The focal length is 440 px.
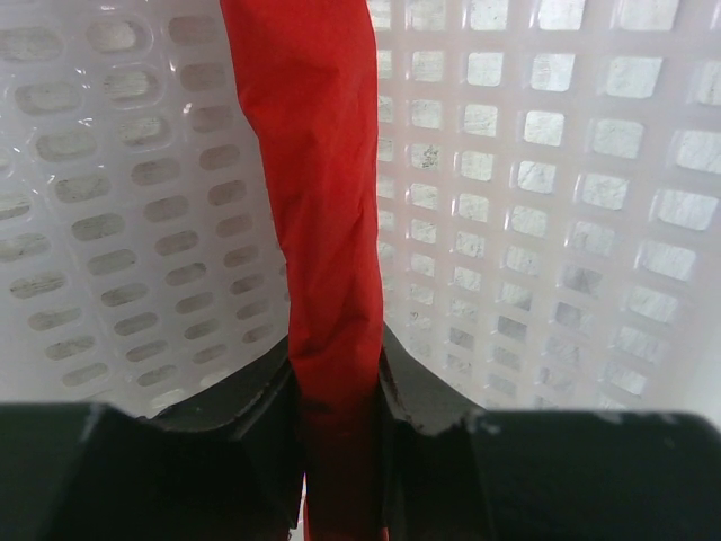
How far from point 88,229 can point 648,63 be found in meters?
0.122

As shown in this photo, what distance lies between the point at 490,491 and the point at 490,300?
0.094 meters

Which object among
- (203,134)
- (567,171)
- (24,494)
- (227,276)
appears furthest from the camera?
(227,276)

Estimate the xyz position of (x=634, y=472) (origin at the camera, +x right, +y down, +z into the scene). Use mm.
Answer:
(19, 14, 30)

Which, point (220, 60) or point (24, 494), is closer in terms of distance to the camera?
point (24, 494)

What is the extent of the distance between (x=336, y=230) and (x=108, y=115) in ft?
0.209

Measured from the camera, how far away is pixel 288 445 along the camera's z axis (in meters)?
0.097

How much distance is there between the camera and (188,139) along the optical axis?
0.367 feet

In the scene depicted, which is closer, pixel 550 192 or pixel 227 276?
pixel 550 192

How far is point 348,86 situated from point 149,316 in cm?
9.0

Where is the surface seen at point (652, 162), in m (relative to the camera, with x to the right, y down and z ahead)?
(0.052, -0.020, 0.078)

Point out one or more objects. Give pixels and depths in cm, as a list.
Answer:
- white perforated plastic basket [542,224]: 9.9 cm
- paper napkin [321,203]: 7.7 cm

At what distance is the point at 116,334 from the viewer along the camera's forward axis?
123 millimetres

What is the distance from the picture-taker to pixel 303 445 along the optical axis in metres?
0.101

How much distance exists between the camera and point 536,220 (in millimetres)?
99

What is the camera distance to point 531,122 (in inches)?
3.57

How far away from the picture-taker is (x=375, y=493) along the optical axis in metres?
0.098

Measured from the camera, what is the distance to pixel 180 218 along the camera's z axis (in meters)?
0.119
